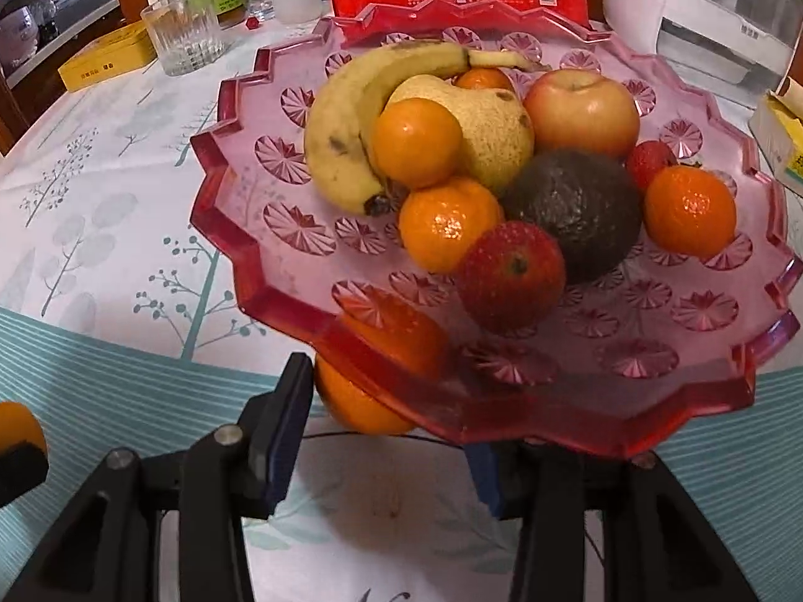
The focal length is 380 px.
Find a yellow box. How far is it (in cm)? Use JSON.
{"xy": [122, 51], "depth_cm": 35.4}
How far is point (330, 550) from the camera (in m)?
0.10
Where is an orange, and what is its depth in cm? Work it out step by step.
Location: (446, 219)
Endpoints: (409, 254), (479, 184)
Apparent size = √((479 - 409)² + (254 - 184)²) = 99 px
Actual size ≈ 3.7 cm
Distance = focal length · actual size / apparent size = 380 · 3.7 / 99 = 14.2 cm
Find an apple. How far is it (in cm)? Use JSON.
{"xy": [580, 110], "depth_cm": 15.1}
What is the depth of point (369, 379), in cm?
7.6
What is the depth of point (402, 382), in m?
0.08
